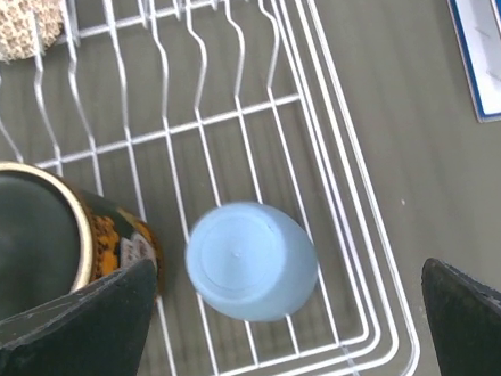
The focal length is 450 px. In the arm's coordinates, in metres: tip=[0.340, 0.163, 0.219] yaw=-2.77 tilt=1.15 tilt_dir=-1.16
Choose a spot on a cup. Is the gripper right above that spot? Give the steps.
Cup: pixel (251, 261)
Going straight down, the gripper lands at: (307, 298)
Error right in the picture ≈ -0.026 m
Error up in the picture ≈ 0.014 m
Picture right, in the arm's axes = (cos(yaw), sin(yaw)) = (cos(-2.77), sin(-2.77)) = (-0.932, -0.363)
Picture up, in the arm's axes = (-sin(yaw), cos(yaw)) = (0.363, -0.932)
Move = error right × picture right + error up × picture up = -0.026 × (-0.932, -0.363) + 0.014 × (0.363, -0.932) = (0.029, -0.004) m
New position = tip + move = (0.340, 0.163) + (0.029, -0.004) = (0.369, 0.159) m
Length of the move = √(0.029² + (-0.004)²) = 0.029 m
Lined up (within 0.02 m)? 0.029 ≥ 0.02, so no
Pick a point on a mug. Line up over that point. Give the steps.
Mug: pixel (3, 250)
Going straight down, the gripper lands at: (307, 298)
Error right in the picture ≈ -0.154 m
Error up in the picture ≈ 0.019 m
Picture right, in the arm's axes = (cos(yaw), sin(yaw)) = (cos(-2.77), sin(-2.77)) = (-0.932, -0.363)
Picture up, in the arm's axes = (-sin(yaw), cos(yaw)) = (0.363, -0.932)
Move = error right × picture right + error up × picture up = -0.154 × (-0.932, -0.363) + 0.019 × (0.363, -0.932) = (0.150, 0.038) m
New position = tip + move = (0.340, 0.163) + (0.150, 0.038) = (0.490, 0.201) m
Length of the move = √(0.150² + 0.038²) = 0.155 m
Lined up before moving (within 0.02 m)? 0.155 ≥ 0.02, so no
